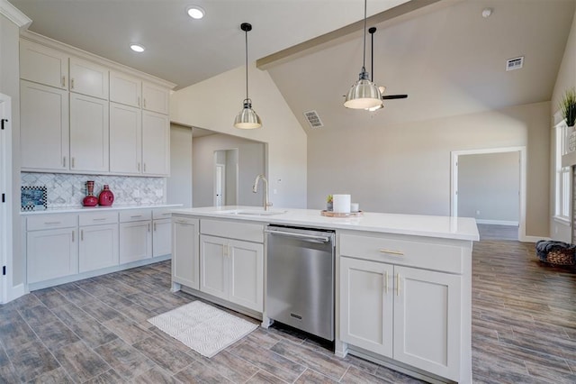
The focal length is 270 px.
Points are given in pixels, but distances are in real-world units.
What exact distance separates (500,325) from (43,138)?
5.06 m

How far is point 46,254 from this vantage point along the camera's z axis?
10.1 feet

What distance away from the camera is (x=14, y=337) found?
2072 millimetres

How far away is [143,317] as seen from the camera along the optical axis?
241 centimetres

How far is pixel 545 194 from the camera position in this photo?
5613 millimetres

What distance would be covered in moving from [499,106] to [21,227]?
27.4 feet

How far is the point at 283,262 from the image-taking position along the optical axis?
212 cm

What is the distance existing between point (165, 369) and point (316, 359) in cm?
98

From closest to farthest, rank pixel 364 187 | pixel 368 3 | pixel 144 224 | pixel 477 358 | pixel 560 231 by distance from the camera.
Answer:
1. pixel 477 358
2. pixel 368 3
3. pixel 144 224
4. pixel 560 231
5. pixel 364 187

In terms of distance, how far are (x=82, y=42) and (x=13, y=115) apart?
1113mm

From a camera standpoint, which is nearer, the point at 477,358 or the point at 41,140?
the point at 477,358

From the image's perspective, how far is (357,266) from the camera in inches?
69.9

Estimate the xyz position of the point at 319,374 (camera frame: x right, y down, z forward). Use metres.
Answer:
(0.19, 1.13, 1.68)

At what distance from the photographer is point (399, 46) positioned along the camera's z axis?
516cm

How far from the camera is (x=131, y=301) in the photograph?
2.76 metres

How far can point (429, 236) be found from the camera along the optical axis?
1.53 m

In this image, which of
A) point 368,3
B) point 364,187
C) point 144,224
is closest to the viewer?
point 368,3

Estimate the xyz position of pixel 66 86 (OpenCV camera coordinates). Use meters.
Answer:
(-2.74, -1.29, 3.33)

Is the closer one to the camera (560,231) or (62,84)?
(62,84)

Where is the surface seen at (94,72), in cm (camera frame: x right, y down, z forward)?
(-257, -158, 358)

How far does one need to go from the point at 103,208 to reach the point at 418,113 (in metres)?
6.74

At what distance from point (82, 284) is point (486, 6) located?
22.4ft
